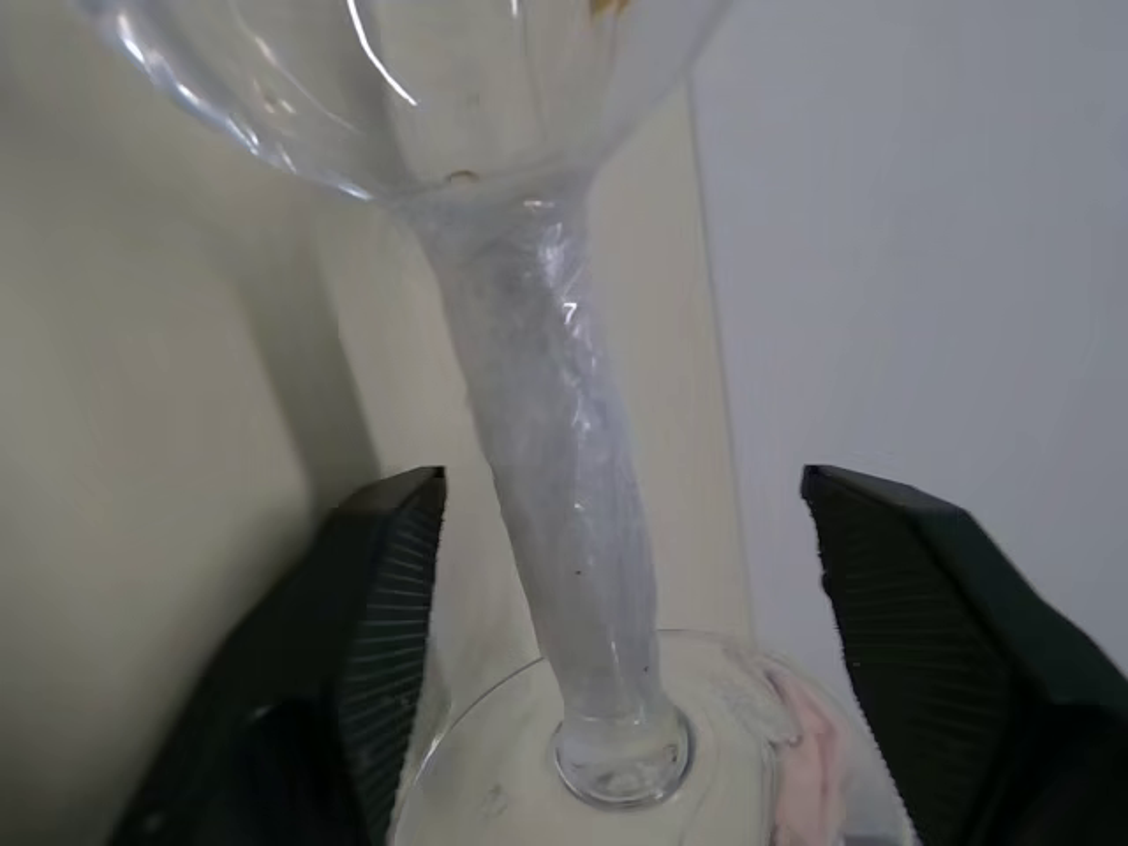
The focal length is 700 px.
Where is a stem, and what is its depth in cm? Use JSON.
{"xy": [512, 263], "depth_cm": 8.4}
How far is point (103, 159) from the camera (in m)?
0.07
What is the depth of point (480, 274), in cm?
8.9
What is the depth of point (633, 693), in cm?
10.7
